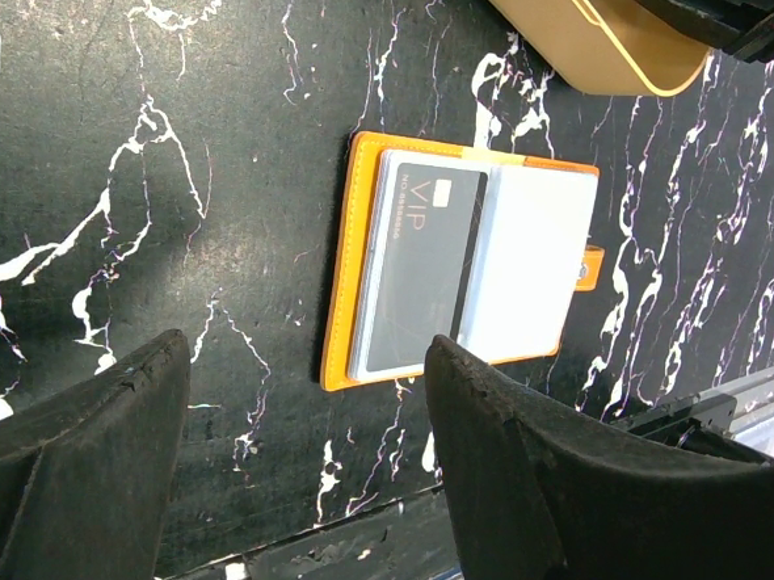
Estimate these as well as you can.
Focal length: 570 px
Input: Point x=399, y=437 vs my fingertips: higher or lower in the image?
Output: Point x=399, y=437 is lower in the image.
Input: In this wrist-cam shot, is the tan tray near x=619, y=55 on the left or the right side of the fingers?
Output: Right for the tan tray near x=619, y=55.
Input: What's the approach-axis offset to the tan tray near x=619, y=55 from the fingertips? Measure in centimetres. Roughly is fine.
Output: Looks like 13 cm.
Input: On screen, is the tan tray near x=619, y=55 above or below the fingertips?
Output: The tan tray near x=619, y=55 appears above the fingertips in the picture.
